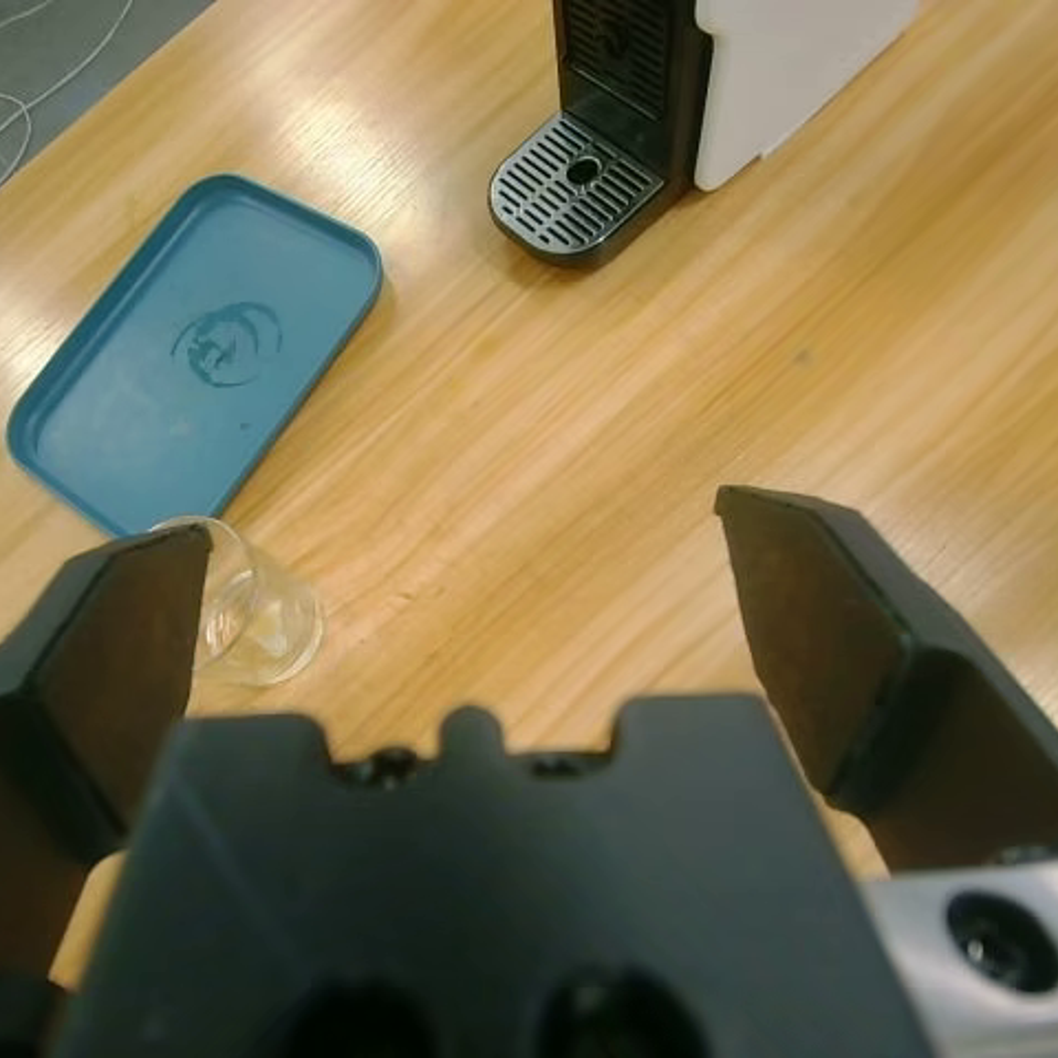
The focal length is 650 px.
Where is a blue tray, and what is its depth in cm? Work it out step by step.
Location: (195, 358)
Edges: (80, 509), (306, 207)
Apparent size = √((306 − 80)² + (509 − 207)²) = 377 px
Actual size ≈ 24.0 cm
Distance from the camera = focal length × actual size ÷ apparent size = 650 × 24.0 ÷ 377 = 41.4 cm
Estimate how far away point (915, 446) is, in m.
0.32
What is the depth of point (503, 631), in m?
0.34
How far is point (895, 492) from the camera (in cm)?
31.8
